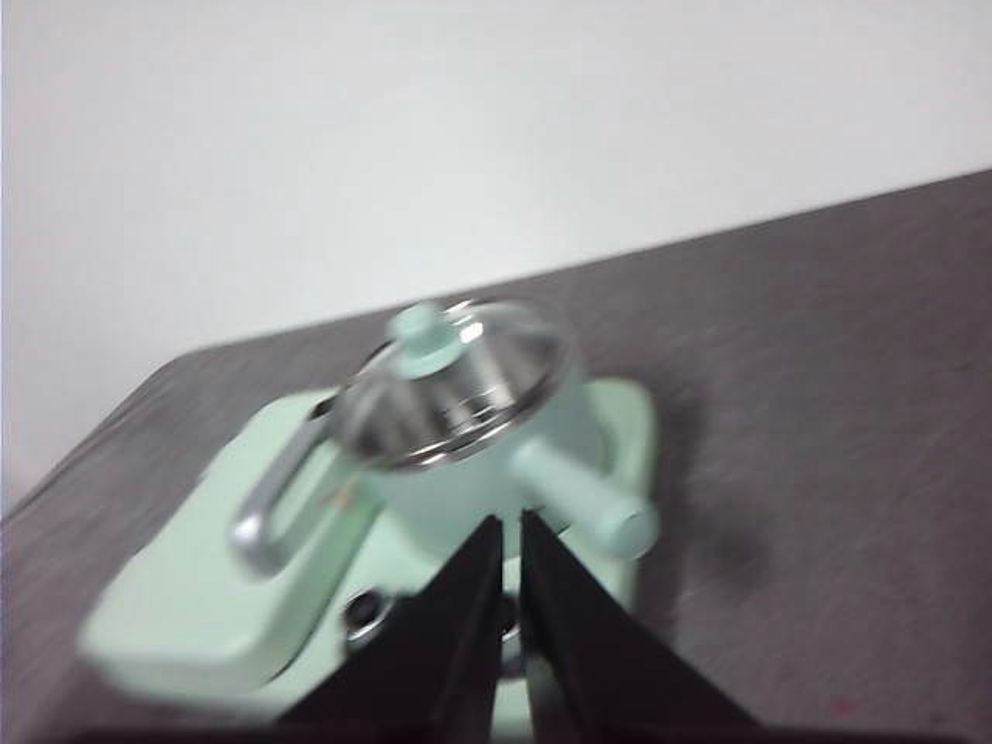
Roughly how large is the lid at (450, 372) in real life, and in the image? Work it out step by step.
Actual size ≈ 14.5 cm
Endpoints: (347, 448), (540, 307)
Size in the image = sqrt((540 - 347)^2 + (448 - 307)^2) = 239 px
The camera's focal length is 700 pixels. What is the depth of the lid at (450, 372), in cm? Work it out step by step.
Distance = focal length * actual size / size in the image = 700 * 14.5 / 239 = 42.5 cm
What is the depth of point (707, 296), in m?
0.653
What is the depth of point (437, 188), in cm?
81.4
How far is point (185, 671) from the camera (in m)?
0.410
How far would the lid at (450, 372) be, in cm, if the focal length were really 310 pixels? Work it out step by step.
Distance = focal length * actual size / size in the image = 310 * 14.5 / 239 = 18.8 cm
